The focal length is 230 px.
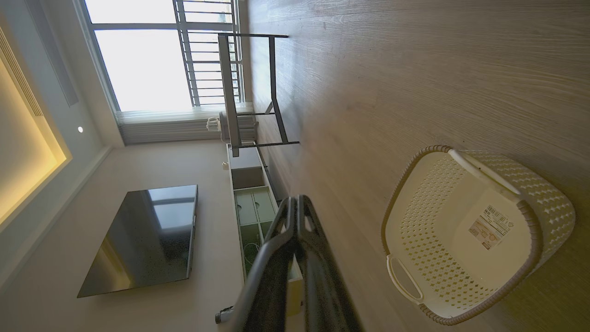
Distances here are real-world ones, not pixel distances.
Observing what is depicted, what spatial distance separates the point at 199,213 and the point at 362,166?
1897mm

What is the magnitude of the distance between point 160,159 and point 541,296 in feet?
11.463

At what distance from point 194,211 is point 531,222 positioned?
7.530 ft

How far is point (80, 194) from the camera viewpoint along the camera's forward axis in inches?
94.76

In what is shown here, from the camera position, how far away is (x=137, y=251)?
173.9 centimetres

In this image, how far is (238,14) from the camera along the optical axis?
10.289 ft

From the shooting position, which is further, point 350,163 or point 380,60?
point 350,163

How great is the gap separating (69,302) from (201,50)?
3.198 metres

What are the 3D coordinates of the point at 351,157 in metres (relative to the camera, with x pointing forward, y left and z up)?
(0.945, -0.239, 0.028)

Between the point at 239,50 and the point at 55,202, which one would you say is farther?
the point at 239,50

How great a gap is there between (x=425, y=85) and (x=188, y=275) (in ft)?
5.878

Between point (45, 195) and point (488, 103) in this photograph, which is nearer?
point (488, 103)

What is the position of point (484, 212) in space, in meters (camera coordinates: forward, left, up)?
(0.431, -0.367, -0.092)

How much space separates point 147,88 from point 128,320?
3095 millimetres

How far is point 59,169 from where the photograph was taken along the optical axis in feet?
7.601

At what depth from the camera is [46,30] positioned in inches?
92.58

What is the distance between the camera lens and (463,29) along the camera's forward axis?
45.0cm

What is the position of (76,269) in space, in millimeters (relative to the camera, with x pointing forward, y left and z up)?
(1678, 1669, -803)

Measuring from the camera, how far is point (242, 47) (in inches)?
130.54

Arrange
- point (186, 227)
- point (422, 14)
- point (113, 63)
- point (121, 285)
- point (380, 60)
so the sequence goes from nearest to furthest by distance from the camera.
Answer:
point (422, 14) < point (380, 60) < point (121, 285) < point (186, 227) < point (113, 63)

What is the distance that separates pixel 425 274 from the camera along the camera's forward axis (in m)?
0.480

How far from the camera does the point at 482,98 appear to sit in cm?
43.1

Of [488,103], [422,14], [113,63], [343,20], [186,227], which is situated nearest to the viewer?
[488,103]
